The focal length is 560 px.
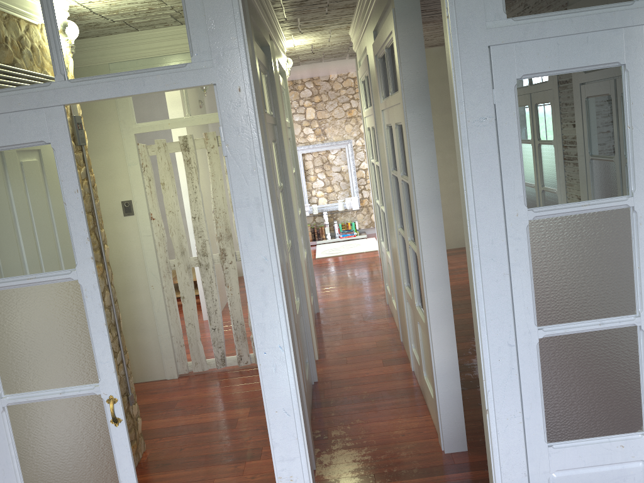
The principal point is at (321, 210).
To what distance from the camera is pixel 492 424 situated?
6.67 ft

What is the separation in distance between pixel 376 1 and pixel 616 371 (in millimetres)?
2670

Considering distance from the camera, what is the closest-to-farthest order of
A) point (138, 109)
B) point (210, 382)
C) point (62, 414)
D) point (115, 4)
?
point (115, 4), point (62, 414), point (210, 382), point (138, 109)

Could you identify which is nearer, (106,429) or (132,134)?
(106,429)

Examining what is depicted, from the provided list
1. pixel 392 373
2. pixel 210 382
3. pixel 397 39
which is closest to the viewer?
pixel 397 39

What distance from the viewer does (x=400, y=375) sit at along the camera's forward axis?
4.43 m

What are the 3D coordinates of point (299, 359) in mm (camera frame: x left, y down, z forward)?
(130, 868, 3242)

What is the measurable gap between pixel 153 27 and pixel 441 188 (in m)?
6.88

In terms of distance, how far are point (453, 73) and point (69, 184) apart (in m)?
1.37

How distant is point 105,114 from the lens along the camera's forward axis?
184 inches

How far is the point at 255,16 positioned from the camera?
131 inches

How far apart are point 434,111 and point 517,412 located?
6596mm

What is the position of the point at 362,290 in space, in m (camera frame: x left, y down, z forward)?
(-0.50, 1.00, 6.88)

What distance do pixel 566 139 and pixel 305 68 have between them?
7.11 meters

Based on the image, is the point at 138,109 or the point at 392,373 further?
the point at 138,109

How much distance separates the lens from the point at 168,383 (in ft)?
16.0

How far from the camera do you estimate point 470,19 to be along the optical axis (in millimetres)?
1825

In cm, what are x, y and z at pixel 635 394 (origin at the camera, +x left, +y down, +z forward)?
(-114, 67, 203)

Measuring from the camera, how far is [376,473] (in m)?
3.22

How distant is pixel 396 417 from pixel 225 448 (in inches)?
46.0

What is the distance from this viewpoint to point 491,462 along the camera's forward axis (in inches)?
81.7

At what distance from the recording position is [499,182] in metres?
1.90

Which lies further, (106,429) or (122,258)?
(122,258)
